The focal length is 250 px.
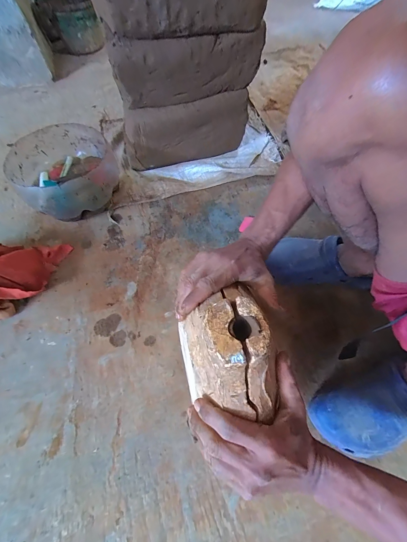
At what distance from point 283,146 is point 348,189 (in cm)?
60.6

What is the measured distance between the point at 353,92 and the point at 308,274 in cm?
39.7

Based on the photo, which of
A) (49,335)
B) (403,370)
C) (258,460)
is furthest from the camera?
(49,335)

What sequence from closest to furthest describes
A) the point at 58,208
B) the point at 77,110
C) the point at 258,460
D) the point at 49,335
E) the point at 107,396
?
the point at 258,460 → the point at 107,396 → the point at 49,335 → the point at 58,208 → the point at 77,110

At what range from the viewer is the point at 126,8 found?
407 millimetres

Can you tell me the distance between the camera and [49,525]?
1.187 feet

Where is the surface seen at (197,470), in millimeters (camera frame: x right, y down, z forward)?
(-11, 328, 401)

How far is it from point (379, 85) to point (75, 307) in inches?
22.50

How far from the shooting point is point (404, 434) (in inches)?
15.20

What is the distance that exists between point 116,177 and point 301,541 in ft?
2.583

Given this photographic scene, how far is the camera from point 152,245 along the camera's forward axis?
1.991 feet

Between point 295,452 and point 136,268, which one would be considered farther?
point 136,268

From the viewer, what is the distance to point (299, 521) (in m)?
0.372

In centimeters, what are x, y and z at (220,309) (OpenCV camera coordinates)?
(1.7, 3.9, 25.2)

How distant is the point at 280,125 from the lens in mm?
812

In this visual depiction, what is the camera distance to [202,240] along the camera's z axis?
2.022 feet

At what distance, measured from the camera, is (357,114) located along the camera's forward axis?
0.167 metres

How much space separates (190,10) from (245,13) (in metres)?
0.106

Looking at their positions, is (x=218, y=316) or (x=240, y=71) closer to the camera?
(x=218, y=316)

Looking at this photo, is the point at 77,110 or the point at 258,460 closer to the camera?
the point at 258,460

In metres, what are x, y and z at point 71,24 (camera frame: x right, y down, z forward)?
(-0.534, -0.993, 0.988)

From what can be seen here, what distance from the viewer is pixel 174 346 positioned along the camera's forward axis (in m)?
0.493

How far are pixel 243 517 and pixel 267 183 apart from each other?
28.00 inches
